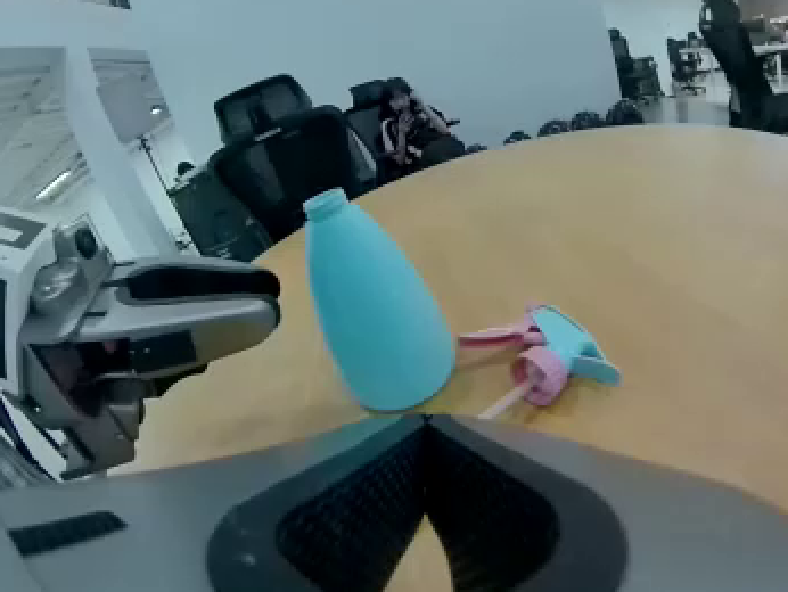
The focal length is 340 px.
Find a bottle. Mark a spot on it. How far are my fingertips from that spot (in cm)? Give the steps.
Where the fingertips would meet: pixel (404, 410), depth: about 10.7 cm
Bottle: pixel (386, 333), depth: about 20.6 cm
Ahead = object depth - fingertip depth = 20.6 - 10.7 = 9.9 cm
Right of the fingertips: about -1.7 cm
Down from the fingertips: about -0.1 cm
Total distance = sqrt(ahead^2 + right^2 + down^2) = sqrt(9.9^2 + (-1.7)^2 + (-0.1)^2) = 10.0 cm
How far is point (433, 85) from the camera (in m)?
2.433
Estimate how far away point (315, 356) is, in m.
0.314
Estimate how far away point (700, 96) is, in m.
3.702
